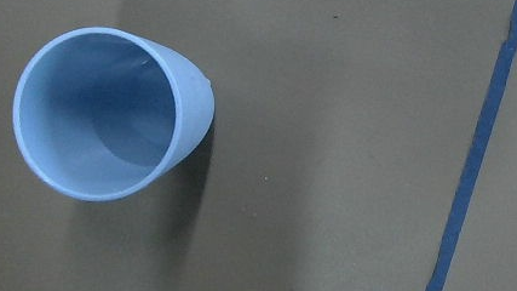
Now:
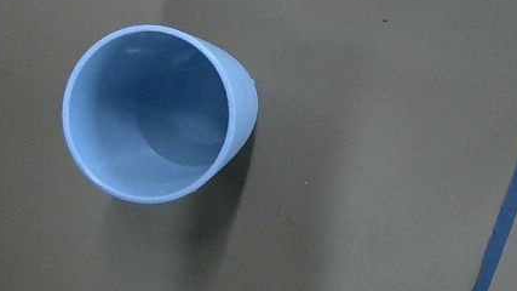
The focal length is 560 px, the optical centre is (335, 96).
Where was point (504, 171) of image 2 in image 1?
[457, 157]
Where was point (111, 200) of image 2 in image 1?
[71, 202]
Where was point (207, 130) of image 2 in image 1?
[164, 130]
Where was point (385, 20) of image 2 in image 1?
[335, 16]
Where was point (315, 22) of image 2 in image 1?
[267, 21]
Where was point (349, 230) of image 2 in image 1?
[310, 223]
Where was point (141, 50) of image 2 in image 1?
[92, 53]
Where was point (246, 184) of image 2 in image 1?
[207, 183]
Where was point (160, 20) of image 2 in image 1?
[112, 23]
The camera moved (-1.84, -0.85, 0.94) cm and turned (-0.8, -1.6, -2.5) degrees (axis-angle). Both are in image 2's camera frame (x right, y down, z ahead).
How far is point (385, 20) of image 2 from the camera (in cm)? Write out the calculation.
In image 1: (335, 16)
Lens distortion: small
Without the rotation = (335, 16) rotated by (0.8, 1.6, 2.5) degrees = (354, 8)
Disparity in x = 354 - 385 = -31 px
Pixels from centre = 354 - 335 = 19 px
Depth = (focal length × move right - pixels from centre × move ahead) / disparity = (560 × (-1.84) - 19 × 0.94) / (-31) = (-1030.4 - 17.86) / (-31) = -1048.26 / (-31) = 33.8 cm
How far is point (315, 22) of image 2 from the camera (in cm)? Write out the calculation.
In image 1: (267, 21)
Lens distortion: small
Without the rotation = (267, 21) rotated by (0.8, 1.6, 2.5) degrees = (286, 11)
Disparity in x = 286 - 315 = -29 px
Pixels from centre = 286 - 335 = -49 px
Depth = (focal length × move right - pixels from centre × move ahead) / disparity = (560 × (-1.84) - (-49) × 0.94) / (-29) = (-1030.4 - (-46.06)) / (-29) = -984.34 / (-29) = 33.9 cm
